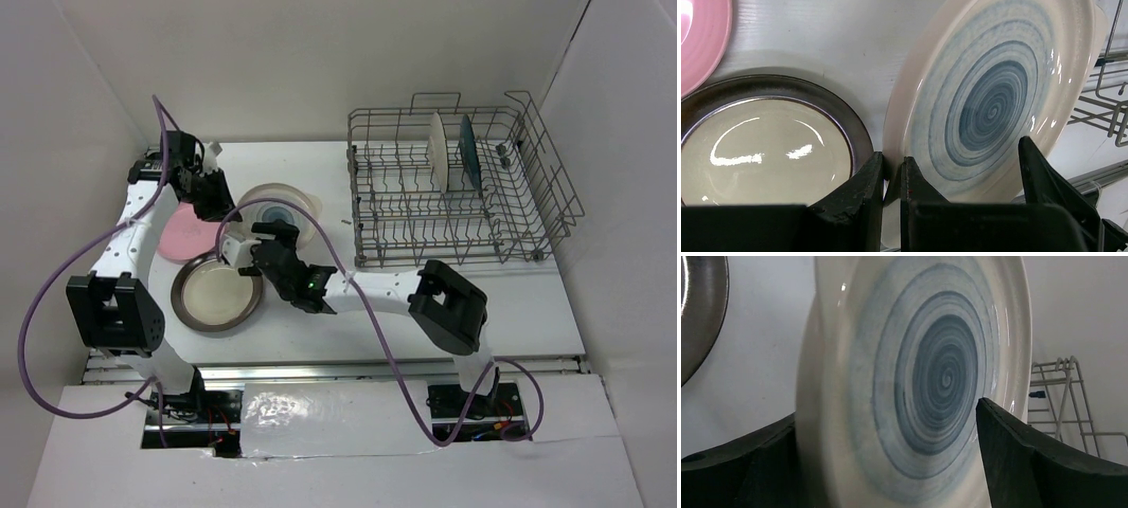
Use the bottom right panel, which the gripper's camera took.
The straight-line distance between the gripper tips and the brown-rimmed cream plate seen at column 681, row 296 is 169 millimetres.
